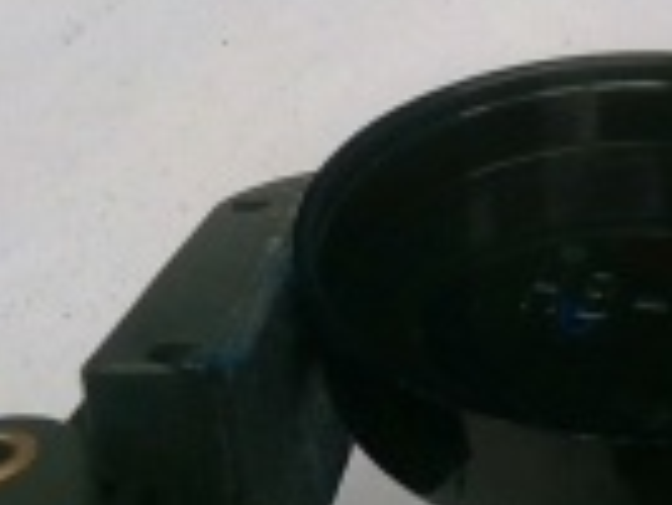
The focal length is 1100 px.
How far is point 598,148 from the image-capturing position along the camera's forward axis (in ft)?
0.310

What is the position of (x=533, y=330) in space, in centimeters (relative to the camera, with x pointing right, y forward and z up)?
(1.6, 8.9, -0.6)

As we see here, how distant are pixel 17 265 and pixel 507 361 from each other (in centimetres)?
12.2

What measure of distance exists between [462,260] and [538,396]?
0.015 meters

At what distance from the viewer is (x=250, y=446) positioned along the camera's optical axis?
0.074 metres

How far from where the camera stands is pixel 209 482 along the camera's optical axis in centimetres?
7.2

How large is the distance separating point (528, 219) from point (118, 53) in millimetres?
139

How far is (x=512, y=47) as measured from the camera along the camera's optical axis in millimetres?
193

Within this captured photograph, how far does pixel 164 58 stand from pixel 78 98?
0.017m

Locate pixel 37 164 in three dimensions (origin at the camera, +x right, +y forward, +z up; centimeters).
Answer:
(-4.9, 20.6, 1.5)

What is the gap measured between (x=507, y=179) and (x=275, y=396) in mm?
30

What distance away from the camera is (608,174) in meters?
0.094

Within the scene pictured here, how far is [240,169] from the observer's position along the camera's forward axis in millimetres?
192

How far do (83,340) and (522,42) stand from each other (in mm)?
87

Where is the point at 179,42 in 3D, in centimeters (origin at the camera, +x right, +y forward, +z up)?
(-2.7, 21.6, 3.8)

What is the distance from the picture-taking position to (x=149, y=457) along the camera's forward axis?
0.238ft

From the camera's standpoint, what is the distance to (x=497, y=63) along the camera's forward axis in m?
0.191

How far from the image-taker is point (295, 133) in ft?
0.635
